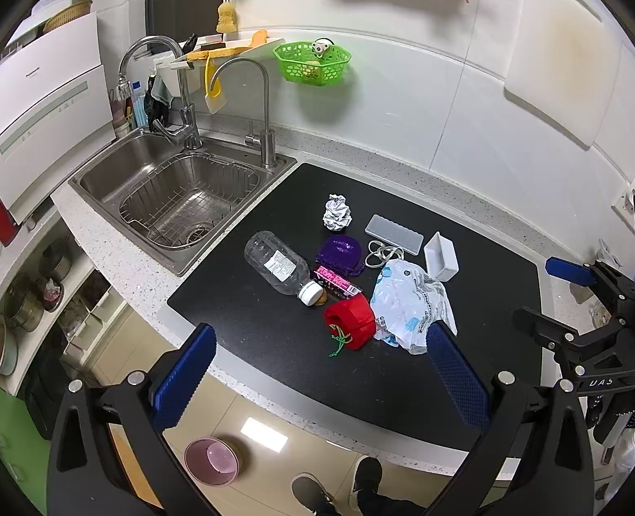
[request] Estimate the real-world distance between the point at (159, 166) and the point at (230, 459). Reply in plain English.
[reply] The point at (230, 459) lies at a distance from the point at (159, 166) of about 1082 millimetres.
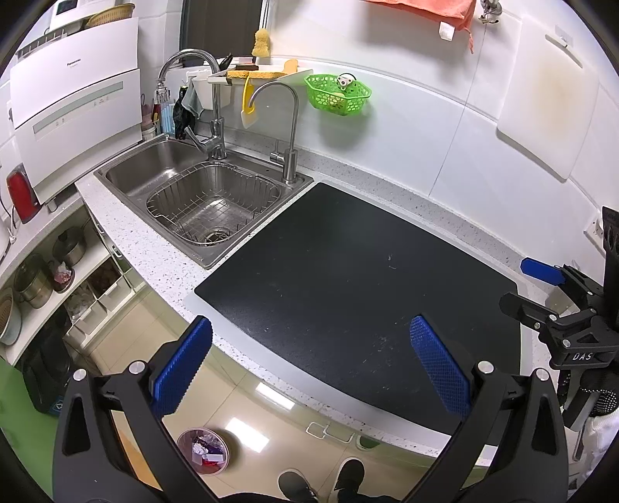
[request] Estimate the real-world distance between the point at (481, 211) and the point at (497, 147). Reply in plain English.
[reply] The point at (497, 147) lies at a distance from the point at (481, 211) of about 182 millimetres.
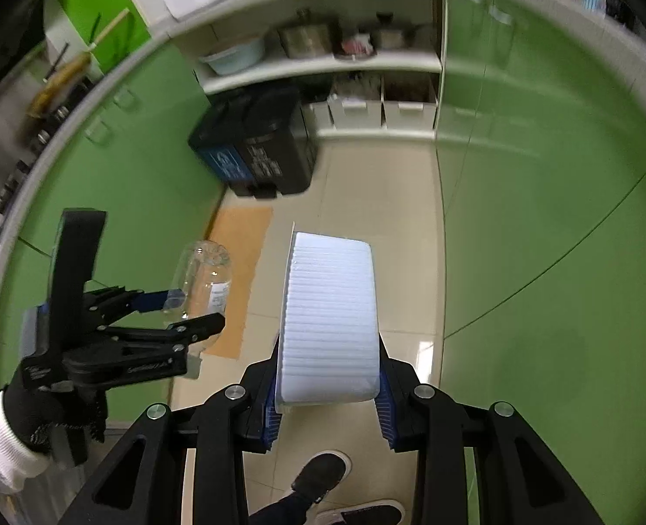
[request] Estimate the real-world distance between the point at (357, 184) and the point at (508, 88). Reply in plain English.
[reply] The point at (508, 88) lies at a distance from the point at (357, 184) of about 785 millimetres.
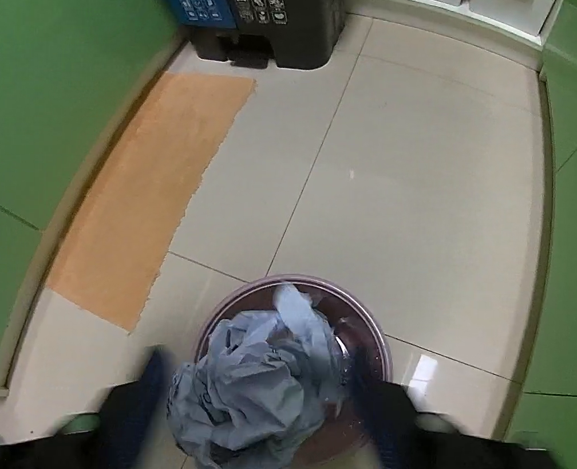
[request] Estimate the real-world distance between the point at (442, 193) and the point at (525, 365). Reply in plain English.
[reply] The point at (525, 365) lies at a distance from the point at (442, 193) of about 338 millimetres.
